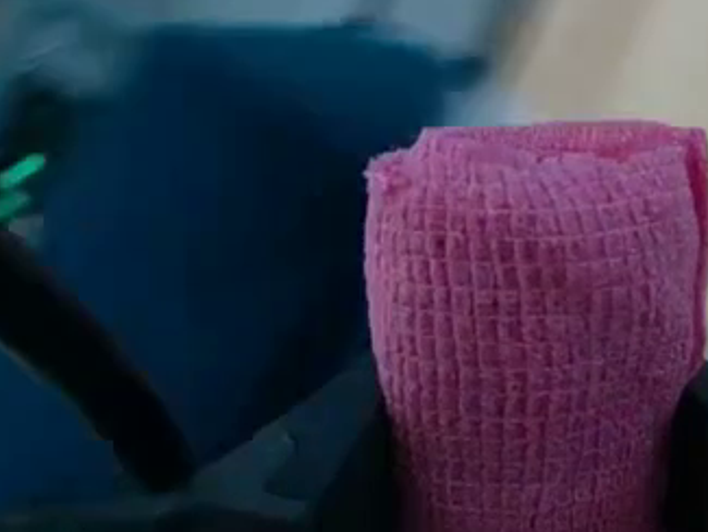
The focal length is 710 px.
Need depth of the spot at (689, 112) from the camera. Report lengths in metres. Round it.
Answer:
0.44 m
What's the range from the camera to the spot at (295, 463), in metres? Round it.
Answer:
0.07 m
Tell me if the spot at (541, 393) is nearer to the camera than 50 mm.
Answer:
no
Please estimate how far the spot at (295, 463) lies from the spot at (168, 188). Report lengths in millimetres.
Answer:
372 mm
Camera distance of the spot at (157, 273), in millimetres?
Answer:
437 mm
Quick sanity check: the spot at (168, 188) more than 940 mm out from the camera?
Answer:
no
